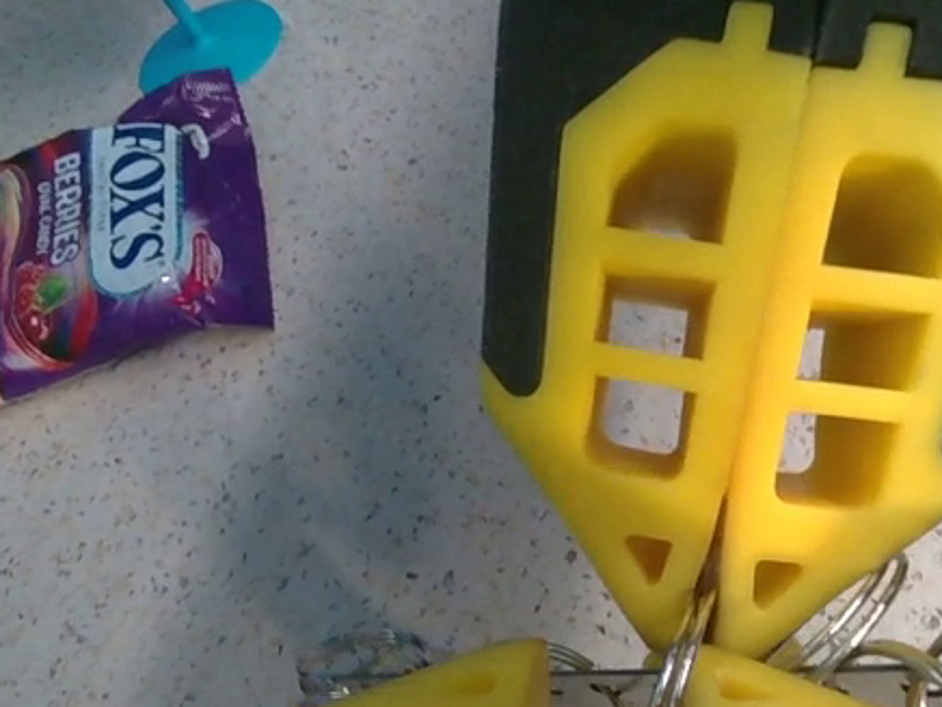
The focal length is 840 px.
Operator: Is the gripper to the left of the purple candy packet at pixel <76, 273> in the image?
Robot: no
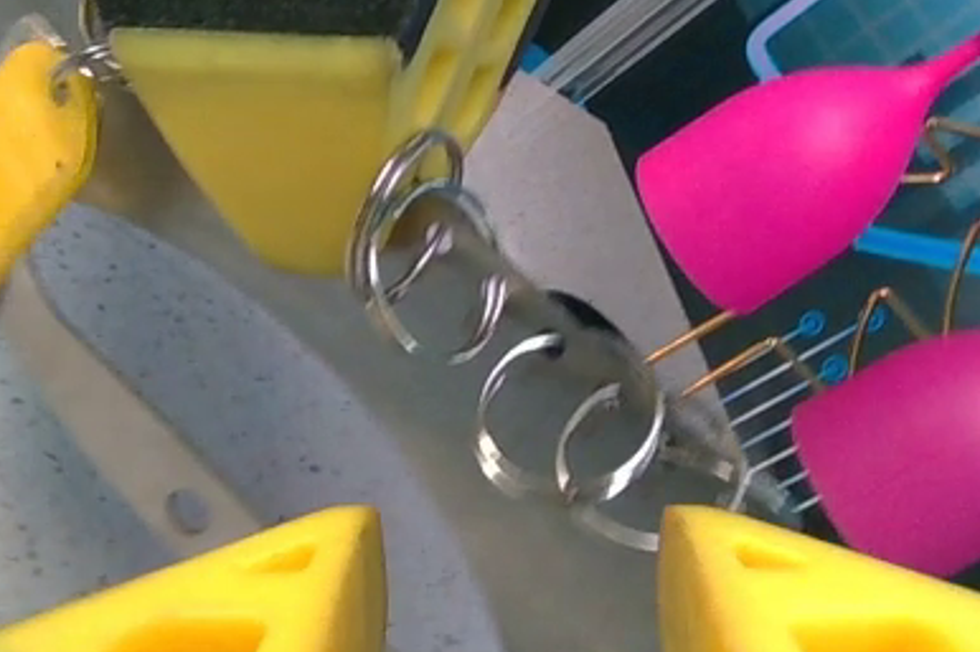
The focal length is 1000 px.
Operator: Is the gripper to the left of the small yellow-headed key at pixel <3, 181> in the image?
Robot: no
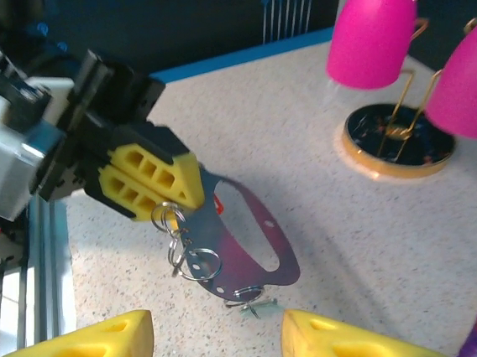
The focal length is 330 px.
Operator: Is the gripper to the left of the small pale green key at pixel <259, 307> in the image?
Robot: yes
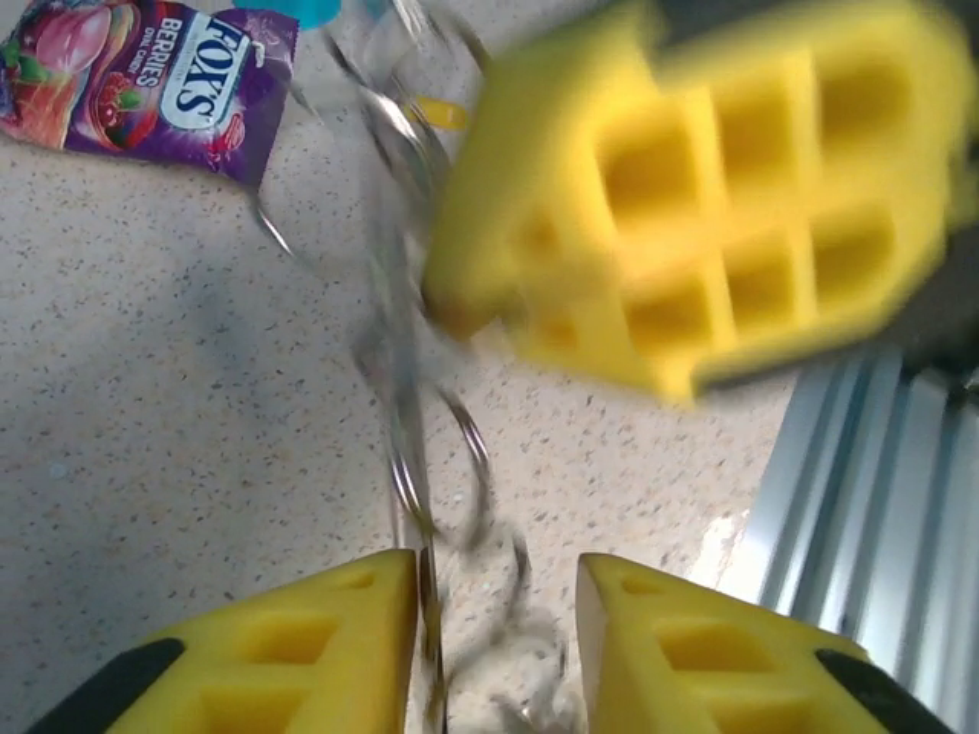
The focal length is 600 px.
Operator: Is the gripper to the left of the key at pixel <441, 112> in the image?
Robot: no
